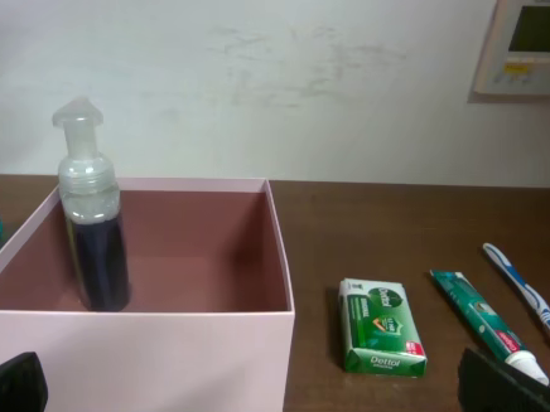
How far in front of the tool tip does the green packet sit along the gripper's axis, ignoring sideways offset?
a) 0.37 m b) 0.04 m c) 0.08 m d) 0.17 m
d

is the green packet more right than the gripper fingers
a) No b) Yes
b

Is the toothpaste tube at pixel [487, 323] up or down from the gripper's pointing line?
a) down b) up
a

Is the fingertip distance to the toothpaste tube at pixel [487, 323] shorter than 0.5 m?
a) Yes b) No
a

